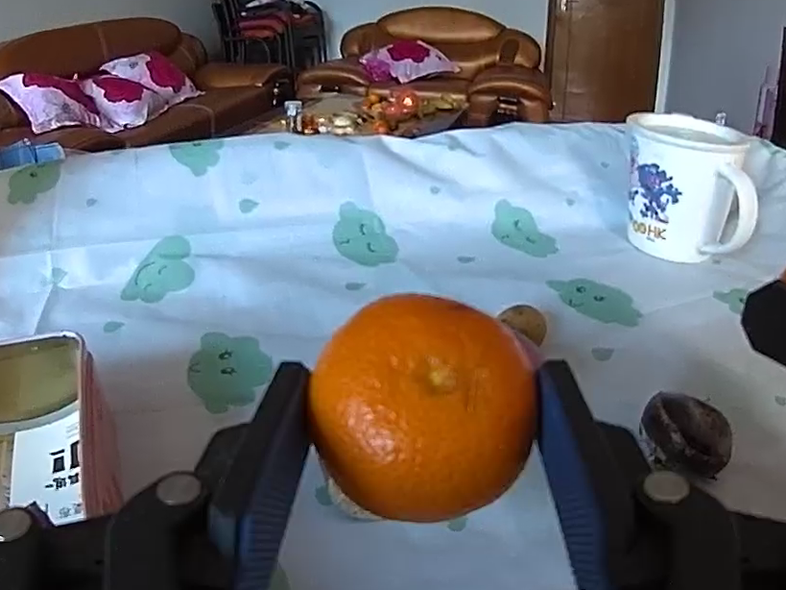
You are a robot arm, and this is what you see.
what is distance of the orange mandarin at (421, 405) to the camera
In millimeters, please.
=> 98mm.
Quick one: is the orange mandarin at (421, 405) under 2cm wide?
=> Nope.
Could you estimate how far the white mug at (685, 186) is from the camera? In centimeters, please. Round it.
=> 39cm.
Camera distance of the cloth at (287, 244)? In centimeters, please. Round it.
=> 41cm.
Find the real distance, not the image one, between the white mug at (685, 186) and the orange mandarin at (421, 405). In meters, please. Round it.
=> 0.35m.
